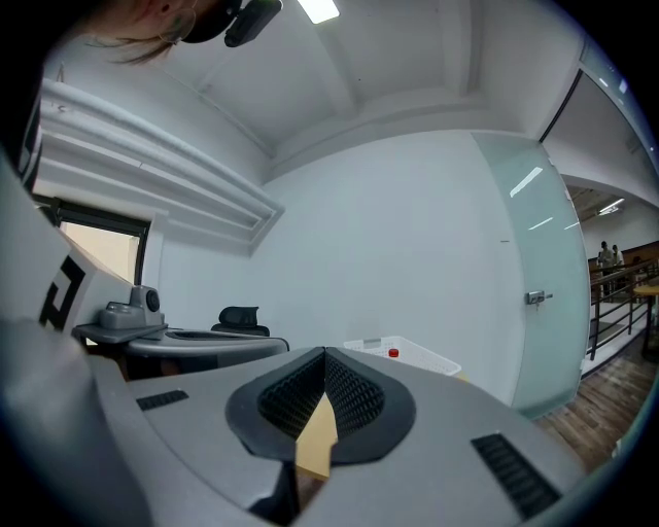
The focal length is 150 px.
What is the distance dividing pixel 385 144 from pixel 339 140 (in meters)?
0.603

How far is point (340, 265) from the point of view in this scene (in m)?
1.187

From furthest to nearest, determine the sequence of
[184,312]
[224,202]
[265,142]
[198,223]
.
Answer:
[265,142], [224,202], [198,223], [184,312]

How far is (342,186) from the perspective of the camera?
1.239m

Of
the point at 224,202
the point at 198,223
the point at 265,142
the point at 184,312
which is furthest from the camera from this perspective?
the point at 265,142

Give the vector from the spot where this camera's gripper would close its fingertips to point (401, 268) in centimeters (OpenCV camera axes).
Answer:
(51.2, -6.1, 91.2)

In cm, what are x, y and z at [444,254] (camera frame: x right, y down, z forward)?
(78.9, -9.9, 91.3)

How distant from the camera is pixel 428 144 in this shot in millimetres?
978

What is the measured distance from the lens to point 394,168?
108.0cm

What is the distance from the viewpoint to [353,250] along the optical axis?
45.53 inches

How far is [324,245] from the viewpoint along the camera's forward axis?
124.9 cm

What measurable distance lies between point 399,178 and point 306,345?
1554 mm

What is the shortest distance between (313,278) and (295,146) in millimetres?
1705

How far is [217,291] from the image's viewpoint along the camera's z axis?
1223mm

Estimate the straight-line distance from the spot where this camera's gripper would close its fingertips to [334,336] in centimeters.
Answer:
114.3

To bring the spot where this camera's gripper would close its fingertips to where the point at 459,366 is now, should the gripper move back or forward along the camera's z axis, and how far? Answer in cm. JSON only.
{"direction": "forward", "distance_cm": 18.1}

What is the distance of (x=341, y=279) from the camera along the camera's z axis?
3.847 ft

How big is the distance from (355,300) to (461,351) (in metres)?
0.851

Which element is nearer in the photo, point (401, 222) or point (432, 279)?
point (432, 279)

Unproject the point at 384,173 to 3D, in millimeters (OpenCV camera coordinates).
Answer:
(460, -782, 1110)

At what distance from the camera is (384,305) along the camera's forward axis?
1037 mm

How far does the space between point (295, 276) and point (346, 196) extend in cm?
80.9

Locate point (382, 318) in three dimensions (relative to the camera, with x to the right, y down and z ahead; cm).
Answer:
(38.2, 34.6, 103.3)

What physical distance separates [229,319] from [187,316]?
377 millimetres

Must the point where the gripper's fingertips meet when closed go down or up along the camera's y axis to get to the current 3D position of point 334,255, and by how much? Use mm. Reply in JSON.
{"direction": "up", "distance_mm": 159}

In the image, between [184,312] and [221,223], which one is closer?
[184,312]

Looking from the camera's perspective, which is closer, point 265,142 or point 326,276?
point 326,276
